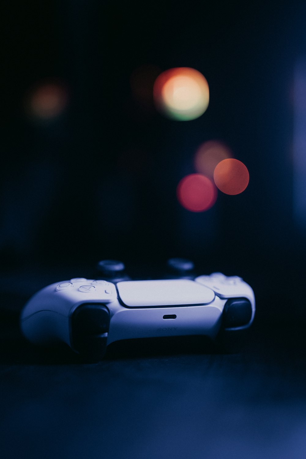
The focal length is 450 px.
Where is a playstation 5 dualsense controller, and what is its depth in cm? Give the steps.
Position in the image: (136, 311)
Edge pixels: (20, 320), (253, 302)
Span in pixels = sqrt((253 - 20)^2 + (320 - 302)^2) = 234 px
True span ≈ 15.6 cm
Distance = focal length * true span / span in pixels = 450 * 15.6 / 234 = 30.0 cm
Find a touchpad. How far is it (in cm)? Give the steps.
Position in the image: (163, 293)
Edge pixels: (119, 293), (214, 294)
Span in pixels = sqrt((214 - 119)^2 + (294 - 293)^2) = 95 px
True span ≈ 6.5 cm
Distance = focal length * true span / span in pixels = 450 * 6.5 / 95 = 30.8 cm
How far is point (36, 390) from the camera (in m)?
0.263
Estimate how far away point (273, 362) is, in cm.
30.4
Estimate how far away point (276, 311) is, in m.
0.394
